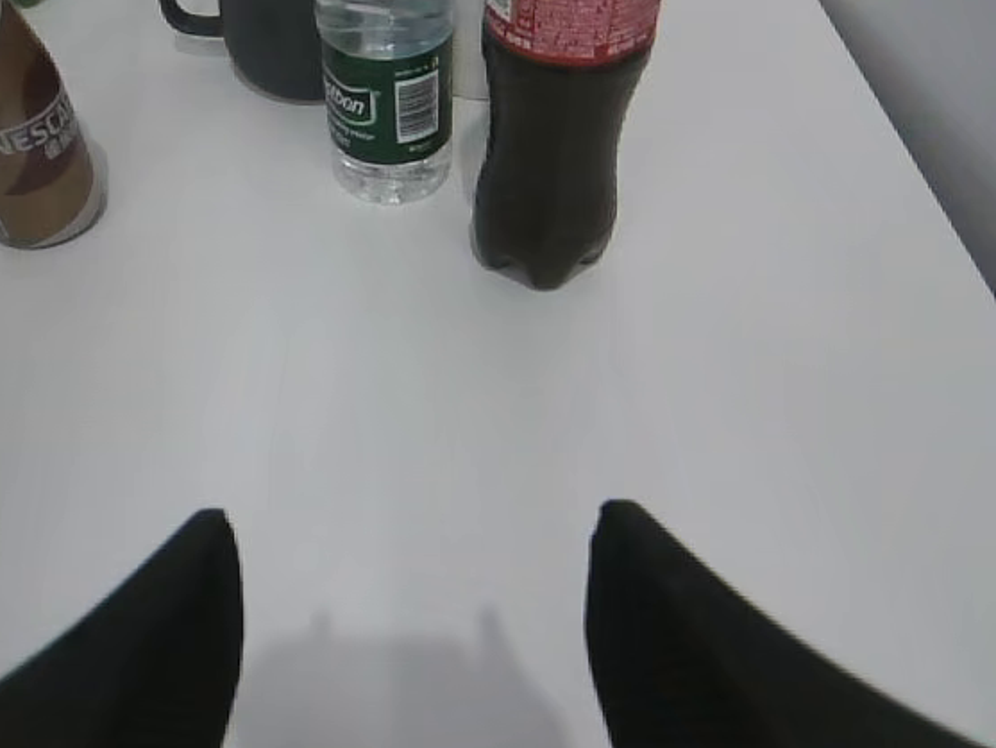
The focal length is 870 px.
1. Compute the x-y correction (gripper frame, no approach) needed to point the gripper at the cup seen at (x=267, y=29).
6.6 cm to the left, 5.6 cm up.
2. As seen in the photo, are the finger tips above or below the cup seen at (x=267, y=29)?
Below.
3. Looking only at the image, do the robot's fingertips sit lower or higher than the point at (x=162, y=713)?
Higher.
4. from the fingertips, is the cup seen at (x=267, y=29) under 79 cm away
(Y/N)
Y.
